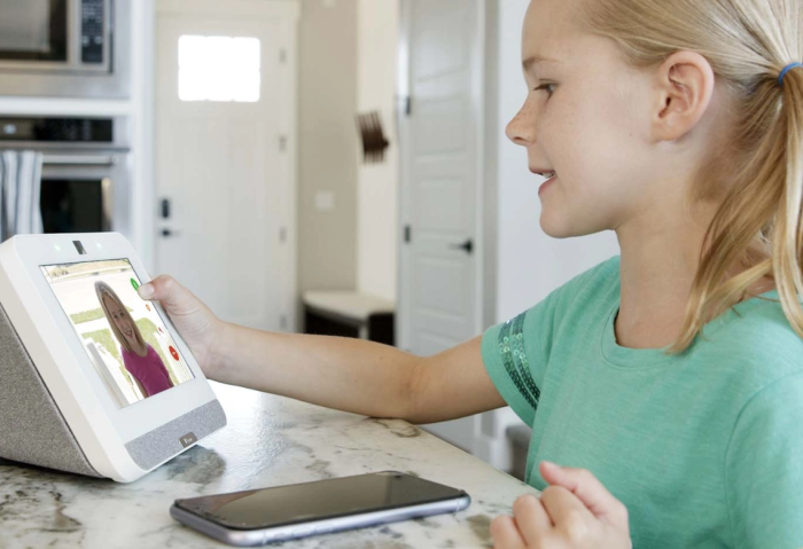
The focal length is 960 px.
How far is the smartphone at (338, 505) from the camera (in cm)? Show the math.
Edge pixels: (186, 526), (457, 490)
Actual size across the line of sight ~ 21.5 cm
Size in pixels = sqrt((457 - 186)**2 + (526 - 490)**2) = 273 px
Distance from the camera = focal length * actual size / size in pixels = 960 * 21.5 / 273 = 75.6 cm
